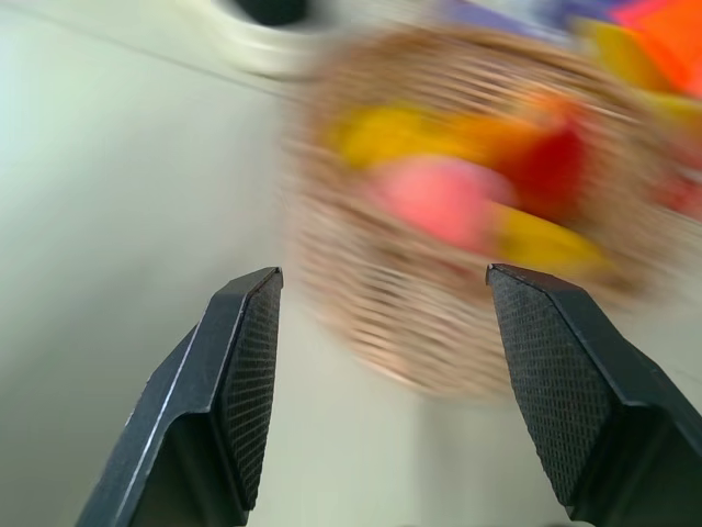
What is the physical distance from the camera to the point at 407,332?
0.18 metres

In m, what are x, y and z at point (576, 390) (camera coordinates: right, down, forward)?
(0.036, 0.020, 0.066)

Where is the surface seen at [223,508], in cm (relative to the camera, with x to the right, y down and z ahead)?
(-1.9, 3.8, 6.6)

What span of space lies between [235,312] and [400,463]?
0.14m

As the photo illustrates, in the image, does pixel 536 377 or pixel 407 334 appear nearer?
pixel 536 377

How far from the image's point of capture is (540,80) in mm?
251

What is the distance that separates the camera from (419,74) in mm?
257

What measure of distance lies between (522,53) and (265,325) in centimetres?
24.9

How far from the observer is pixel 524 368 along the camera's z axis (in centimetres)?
8.5

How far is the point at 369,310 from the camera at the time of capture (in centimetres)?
18.1

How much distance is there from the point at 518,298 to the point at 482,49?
0.22m

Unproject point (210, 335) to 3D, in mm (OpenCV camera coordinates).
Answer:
(-21, 11, 68)

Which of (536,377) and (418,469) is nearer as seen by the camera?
(536,377)

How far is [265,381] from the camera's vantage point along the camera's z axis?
8.0 cm

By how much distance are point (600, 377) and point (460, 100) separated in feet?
0.74

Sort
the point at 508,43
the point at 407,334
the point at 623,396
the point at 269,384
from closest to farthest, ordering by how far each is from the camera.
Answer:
1. the point at 623,396
2. the point at 269,384
3. the point at 407,334
4. the point at 508,43

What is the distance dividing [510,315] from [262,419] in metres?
0.06

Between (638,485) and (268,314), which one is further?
(268,314)

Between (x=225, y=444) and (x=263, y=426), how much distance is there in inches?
0.69

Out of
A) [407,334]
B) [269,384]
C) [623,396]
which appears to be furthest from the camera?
[407,334]

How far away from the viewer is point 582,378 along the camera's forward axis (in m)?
0.06

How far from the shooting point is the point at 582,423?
0.07 metres

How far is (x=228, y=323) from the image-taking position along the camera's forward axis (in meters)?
0.07
